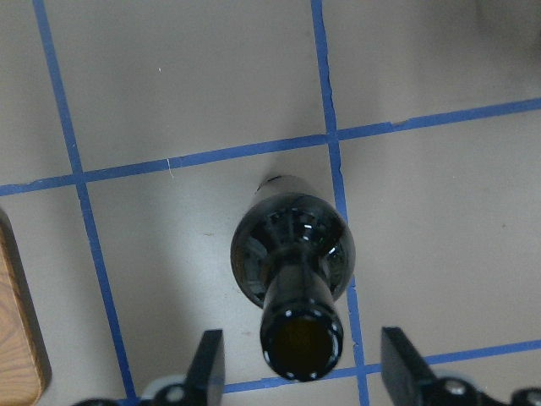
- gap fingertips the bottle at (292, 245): 51 millimeters
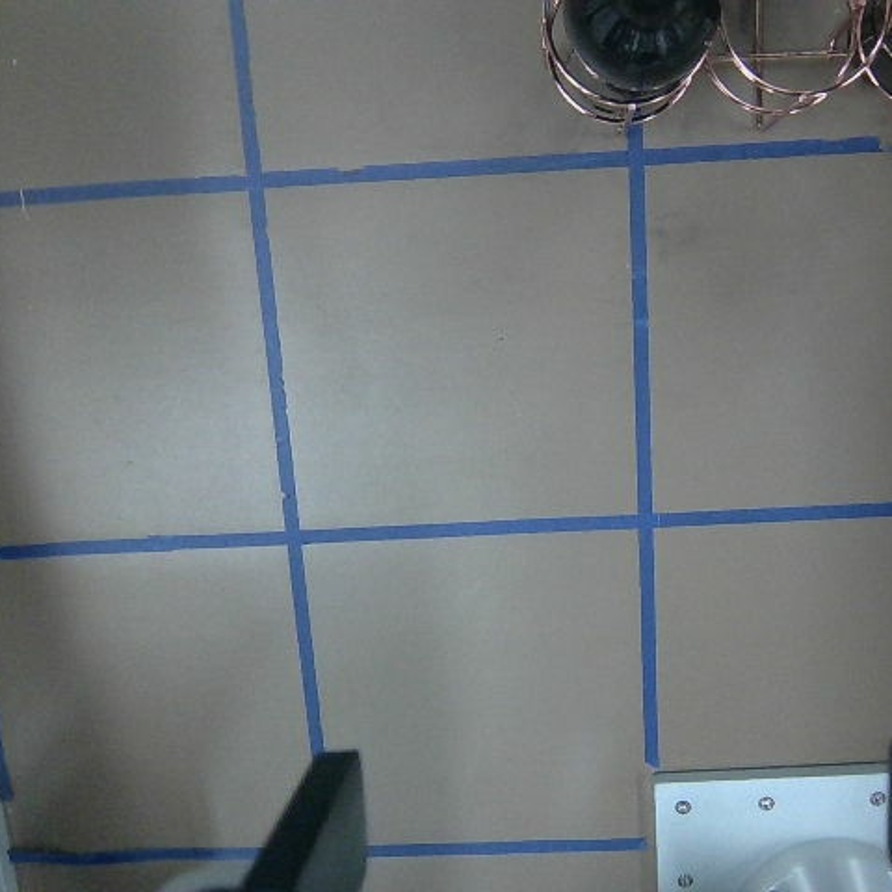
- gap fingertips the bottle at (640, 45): 319 millimeters
